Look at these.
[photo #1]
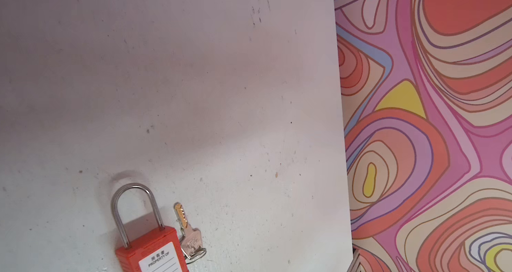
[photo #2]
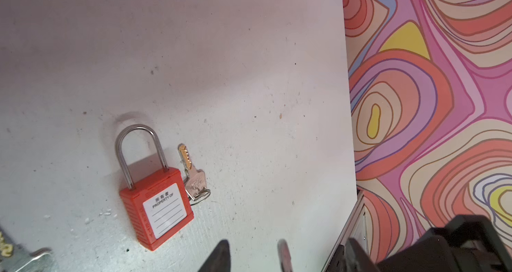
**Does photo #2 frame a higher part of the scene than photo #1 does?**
No

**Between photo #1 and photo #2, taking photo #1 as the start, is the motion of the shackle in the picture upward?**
Yes

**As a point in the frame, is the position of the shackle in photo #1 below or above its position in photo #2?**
Below

